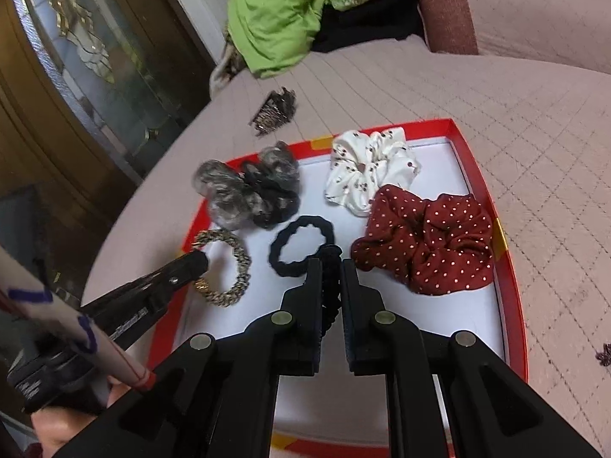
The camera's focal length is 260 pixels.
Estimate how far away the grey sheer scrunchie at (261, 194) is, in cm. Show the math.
Physical size ≈ 8.2 cm
Opposite edges: (207, 203), (299, 177)
Size in pixels = √((299 − 207)² + (203 − 177)²) = 96 px
Depth = focal length × physical size ÷ size in pixels = 260 × 8.2 ÷ 96 = 22.2 cm
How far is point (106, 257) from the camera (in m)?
0.353
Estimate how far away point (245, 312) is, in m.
0.186
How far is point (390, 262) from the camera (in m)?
0.150
